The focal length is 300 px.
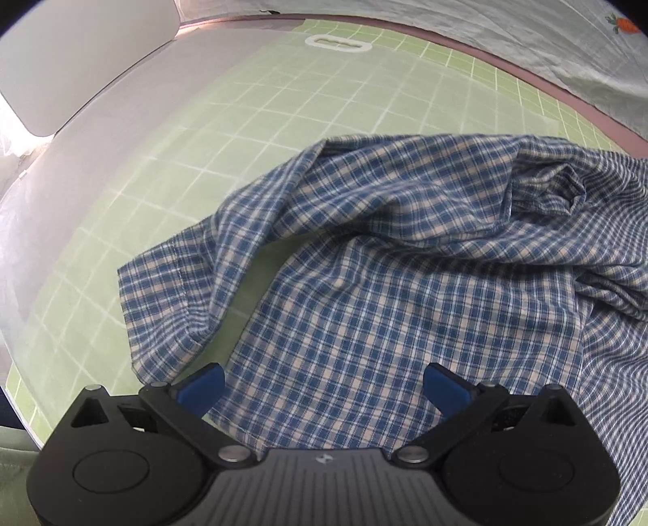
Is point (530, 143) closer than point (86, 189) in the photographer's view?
Yes

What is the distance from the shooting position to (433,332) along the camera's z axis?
0.165 meters

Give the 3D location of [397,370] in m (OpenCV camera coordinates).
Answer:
(0.041, 0.041, 0.159)

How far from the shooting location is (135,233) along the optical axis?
0.672 feet

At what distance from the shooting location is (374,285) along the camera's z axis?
0.180 meters

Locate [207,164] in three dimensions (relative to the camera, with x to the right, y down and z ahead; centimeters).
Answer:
(-9.7, -11.2, 22.8)

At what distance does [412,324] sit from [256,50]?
1.372 ft

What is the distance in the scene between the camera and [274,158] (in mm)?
225

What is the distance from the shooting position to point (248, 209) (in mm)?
159

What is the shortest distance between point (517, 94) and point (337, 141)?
1.110 feet

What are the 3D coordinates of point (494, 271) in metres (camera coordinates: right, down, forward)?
(0.110, -0.016, 0.171)

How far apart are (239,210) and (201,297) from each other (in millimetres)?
56

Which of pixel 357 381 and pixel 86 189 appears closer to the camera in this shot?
pixel 357 381

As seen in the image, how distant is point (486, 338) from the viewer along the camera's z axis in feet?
0.514

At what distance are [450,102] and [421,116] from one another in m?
0.058

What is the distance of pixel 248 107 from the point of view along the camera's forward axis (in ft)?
0.847

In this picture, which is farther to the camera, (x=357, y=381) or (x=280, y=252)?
(x=280, y=252)

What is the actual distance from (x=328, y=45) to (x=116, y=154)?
31.1cm

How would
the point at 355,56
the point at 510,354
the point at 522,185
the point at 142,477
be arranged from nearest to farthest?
the point at 142,477
the point at 510,354
the point at 522,185
the point at 355,56

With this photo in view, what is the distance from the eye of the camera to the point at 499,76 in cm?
30.5

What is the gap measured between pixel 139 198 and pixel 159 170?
3.2cm

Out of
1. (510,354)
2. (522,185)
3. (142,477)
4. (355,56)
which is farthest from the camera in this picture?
(355,56)

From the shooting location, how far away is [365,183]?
0.587 ft
